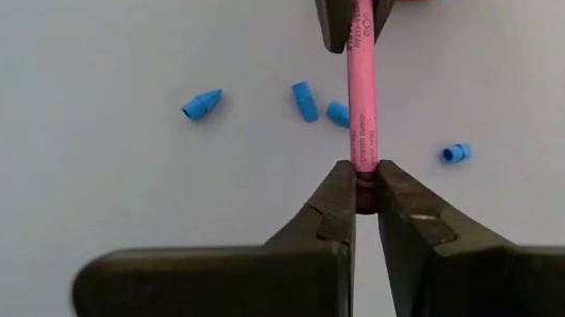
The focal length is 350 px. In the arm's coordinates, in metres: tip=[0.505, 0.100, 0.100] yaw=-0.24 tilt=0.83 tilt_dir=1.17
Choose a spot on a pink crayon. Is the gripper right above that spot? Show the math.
Pink crayon: pixel (360, 37)
Spot straight below the gripper: (320, 232)
Offset right in the image: about -0.006 m, after correcting for the viewing angle (in raw pixels, the point is right of the landing spot)
Offset up in the image: about 0.039 m
Image right, in the arm's axes = (cos(yaw), sin(yaw)) = (cos(-0.24), sin(-0.24)) = (0.971, -0.238)
Image up, in the arm's axes = (-sin(yaw), cos(yaw)) = (0.238, 0.971)
Move = offset right * image right + offset up * image up = -0.006 * (0.971, -0.238) + 0.039 * (0.238, 0.971) = (0.003, 0.039) m
New position = tip + move = (0.505, 0.100) + (0.003, 0.039) = (0.508, 0.139) m
Distance to move = sqrt(0.003^2 + 0.039^2) = 0.039 m
Lined up (within 0.02 m)? 0.039 >= 0.02, so no
